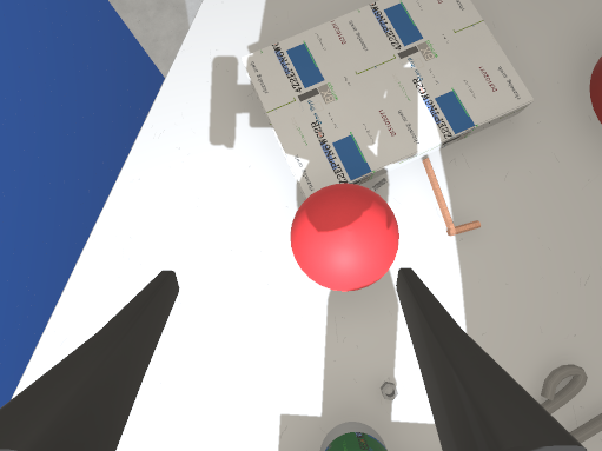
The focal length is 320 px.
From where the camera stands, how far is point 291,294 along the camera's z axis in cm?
22.6

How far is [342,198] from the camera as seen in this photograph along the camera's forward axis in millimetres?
174

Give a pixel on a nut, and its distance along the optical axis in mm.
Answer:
[394,391], 210 mm

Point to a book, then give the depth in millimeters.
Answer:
[384,85], 231 millimeters

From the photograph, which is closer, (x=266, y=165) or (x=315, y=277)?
(x=315, y=277)

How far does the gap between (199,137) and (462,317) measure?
0.23m

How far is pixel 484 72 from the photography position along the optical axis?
229 millimetres

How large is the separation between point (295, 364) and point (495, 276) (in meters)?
0.15

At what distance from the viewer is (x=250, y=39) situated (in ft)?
0.86

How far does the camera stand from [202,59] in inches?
10.30

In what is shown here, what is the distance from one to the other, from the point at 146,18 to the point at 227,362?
4.506 ft

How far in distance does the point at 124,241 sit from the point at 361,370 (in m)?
0.19

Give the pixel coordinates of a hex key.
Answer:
[443,206]

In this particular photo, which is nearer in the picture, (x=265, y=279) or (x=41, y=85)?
(x=265, y=279)

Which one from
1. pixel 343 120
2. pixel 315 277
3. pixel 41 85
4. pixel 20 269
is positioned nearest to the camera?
pixel 315 277

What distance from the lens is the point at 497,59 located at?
231mm

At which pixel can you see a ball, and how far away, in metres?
[344,237], 0.165 metres

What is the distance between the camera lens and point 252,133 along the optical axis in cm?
24.9

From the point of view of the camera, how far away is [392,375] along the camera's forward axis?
0.704 feet

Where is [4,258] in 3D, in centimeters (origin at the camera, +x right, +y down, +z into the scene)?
(-49.8, 5.6, 54.5)

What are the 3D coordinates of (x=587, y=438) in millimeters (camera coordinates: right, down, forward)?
(181, 135, 197)

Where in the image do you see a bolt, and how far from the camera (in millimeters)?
(378, 185), 232 millimeters
